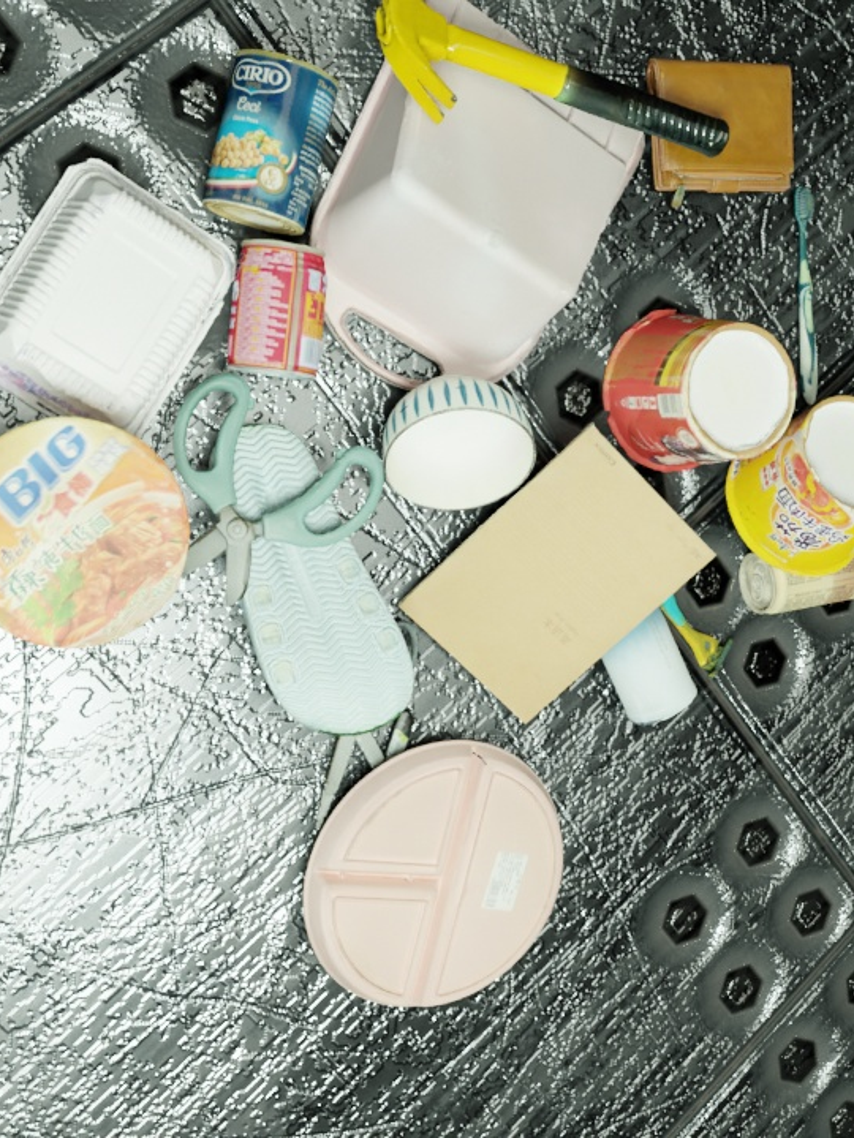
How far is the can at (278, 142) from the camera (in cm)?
103.2
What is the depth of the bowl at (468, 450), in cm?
111.3
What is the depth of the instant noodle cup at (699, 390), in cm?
119.6
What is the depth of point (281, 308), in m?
1.019
